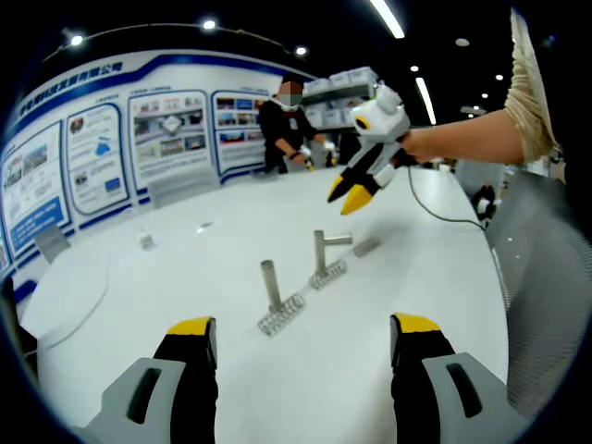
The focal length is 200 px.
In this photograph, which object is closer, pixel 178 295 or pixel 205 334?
pixel 205 334

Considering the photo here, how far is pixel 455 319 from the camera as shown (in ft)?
0.435

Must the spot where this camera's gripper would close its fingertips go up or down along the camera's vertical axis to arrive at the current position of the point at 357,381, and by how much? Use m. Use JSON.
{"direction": "down", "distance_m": 0.055}

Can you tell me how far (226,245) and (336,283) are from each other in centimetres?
21.9

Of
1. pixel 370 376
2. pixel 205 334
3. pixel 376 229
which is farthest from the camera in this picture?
pixel 376 229

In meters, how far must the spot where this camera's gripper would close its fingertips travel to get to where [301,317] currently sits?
0.069

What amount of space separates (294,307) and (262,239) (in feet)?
0.629

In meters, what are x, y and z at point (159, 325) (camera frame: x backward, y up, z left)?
(-0.159, -0.111, 0.158)

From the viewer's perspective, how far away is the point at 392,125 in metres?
0.225

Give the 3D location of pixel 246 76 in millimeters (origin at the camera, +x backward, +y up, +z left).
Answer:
(-1981, 2006, 708)

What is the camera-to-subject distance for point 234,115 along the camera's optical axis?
80.58 inches

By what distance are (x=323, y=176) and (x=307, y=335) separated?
1002 millimetres

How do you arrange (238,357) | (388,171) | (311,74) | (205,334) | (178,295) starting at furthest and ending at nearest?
(311,74) → (388,171) → (178,295) → (238,357) → (205,334)

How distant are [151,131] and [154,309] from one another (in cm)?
206.0

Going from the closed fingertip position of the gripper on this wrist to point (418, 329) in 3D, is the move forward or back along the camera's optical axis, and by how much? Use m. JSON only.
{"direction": "back", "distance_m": 0.038}

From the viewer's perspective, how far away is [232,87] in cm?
190.4

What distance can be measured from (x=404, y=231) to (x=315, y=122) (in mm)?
2533

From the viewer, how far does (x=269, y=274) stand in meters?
0.169

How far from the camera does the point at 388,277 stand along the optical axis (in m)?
0.218

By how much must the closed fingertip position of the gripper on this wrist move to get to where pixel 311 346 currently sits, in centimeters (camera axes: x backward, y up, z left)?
(-2.9, -4.3, -0.6)

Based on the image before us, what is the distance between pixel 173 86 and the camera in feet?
4.510

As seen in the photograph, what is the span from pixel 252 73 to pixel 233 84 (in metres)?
0.372

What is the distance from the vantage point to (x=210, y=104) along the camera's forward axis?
1778mm

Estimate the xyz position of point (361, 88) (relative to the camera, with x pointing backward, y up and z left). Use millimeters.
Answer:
(-1766, 1591, -706)

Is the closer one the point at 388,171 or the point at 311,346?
the point at 311,346

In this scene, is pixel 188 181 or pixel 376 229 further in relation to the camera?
pixel 188 181

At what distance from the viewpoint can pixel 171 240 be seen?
1.286 feet
